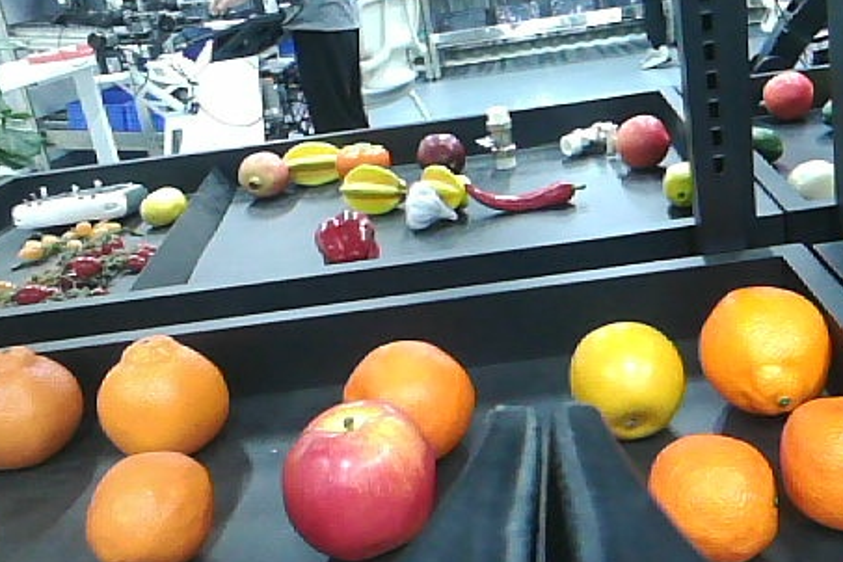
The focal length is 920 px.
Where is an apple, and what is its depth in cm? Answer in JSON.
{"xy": [361, 468], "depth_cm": 56.2}
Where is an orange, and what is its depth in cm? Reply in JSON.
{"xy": [17, 402], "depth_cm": 73.7}
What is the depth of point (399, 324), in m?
0.823
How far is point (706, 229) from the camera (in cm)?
84.8
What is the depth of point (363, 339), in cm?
82.6
